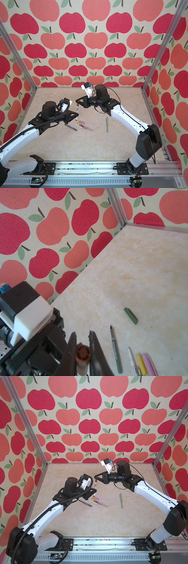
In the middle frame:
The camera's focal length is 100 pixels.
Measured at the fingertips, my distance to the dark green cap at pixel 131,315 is 311 mm.
